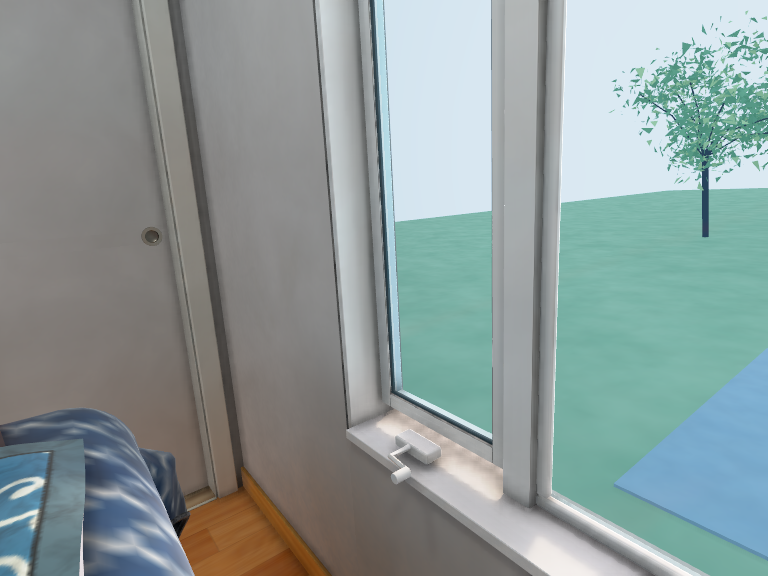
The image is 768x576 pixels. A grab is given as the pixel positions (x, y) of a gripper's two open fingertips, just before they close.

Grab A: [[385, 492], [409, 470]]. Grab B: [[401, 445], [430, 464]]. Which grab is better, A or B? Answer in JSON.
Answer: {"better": "A", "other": "finger_hits_object"}

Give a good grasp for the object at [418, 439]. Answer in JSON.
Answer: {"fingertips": [[386, 445], [413, 463]]}

